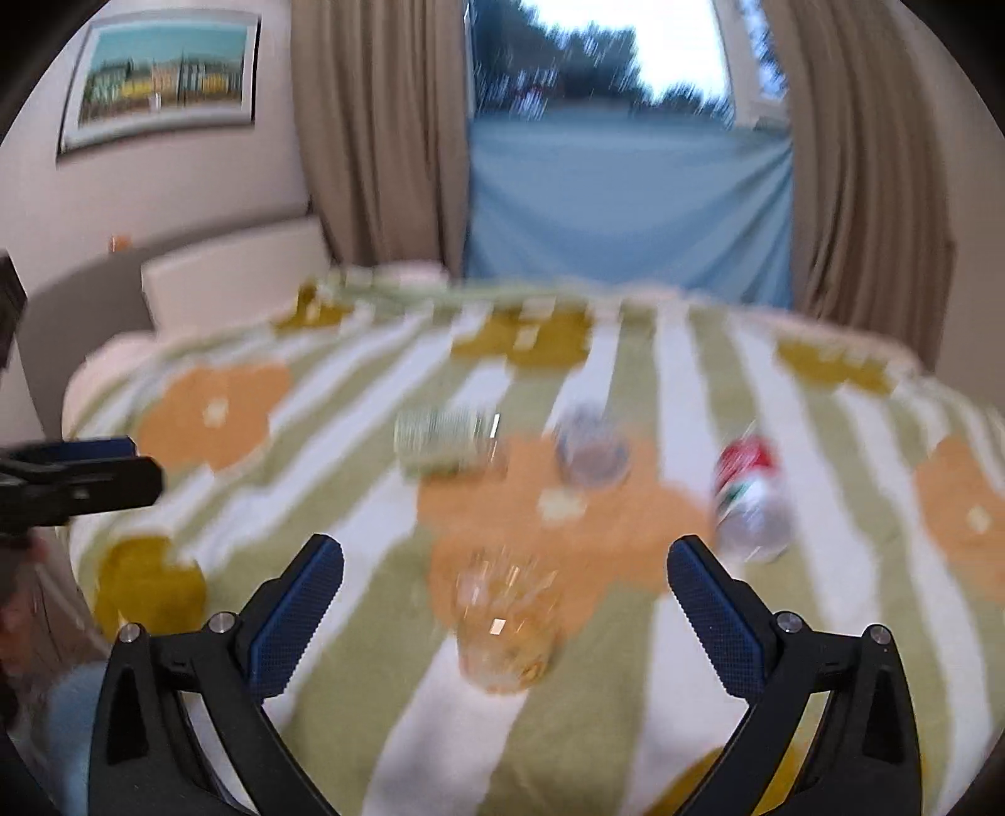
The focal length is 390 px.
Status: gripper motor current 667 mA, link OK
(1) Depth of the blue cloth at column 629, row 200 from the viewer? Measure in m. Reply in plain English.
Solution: I'd estimate 0.974 metres.
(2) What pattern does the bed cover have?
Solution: It has green and white stripes with large orange and mustard-yellow flowers.
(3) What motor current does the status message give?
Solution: The status message gives a gripper motor current of 667 mA.
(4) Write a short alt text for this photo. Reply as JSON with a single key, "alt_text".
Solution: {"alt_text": "Wide view between two black gripper fingers of a bed with a striped floral cover, several small clear containers on it, and a curtained window behind."}
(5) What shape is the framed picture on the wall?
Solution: Rectangular
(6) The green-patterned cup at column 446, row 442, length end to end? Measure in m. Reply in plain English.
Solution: Estimated 0.101 metres.
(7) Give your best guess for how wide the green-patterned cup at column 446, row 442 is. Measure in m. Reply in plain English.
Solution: About 0.069 metres across.
